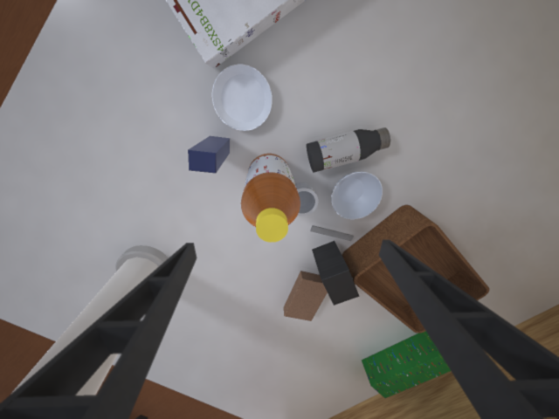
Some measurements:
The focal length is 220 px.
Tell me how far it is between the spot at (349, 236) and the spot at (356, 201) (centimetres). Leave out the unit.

7.4

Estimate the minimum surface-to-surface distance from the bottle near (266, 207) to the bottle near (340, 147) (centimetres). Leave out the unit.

3.2

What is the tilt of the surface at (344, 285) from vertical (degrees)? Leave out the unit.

90

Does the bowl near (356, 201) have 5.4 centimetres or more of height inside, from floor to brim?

no

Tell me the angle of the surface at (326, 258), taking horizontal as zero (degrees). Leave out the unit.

90

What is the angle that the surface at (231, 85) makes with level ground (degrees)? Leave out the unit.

0

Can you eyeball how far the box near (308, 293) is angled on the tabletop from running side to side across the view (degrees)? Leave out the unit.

72

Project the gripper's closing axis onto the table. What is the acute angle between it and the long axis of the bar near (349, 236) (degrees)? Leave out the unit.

17

